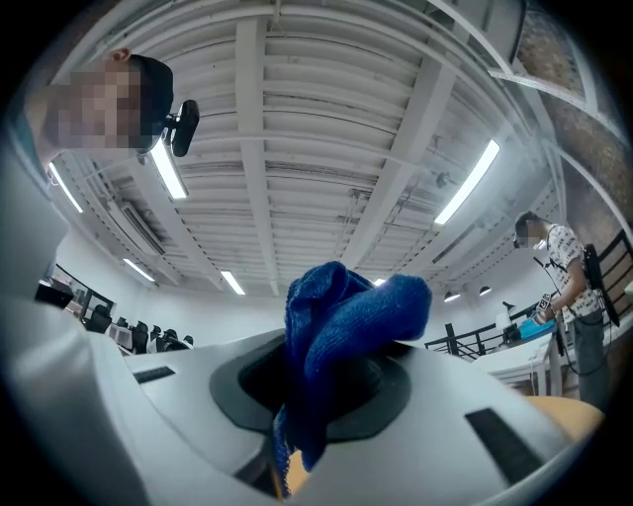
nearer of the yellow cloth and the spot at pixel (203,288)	Not in view.
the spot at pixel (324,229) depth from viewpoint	241 cm.
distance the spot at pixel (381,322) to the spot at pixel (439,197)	269 cm.
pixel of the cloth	(336,341)
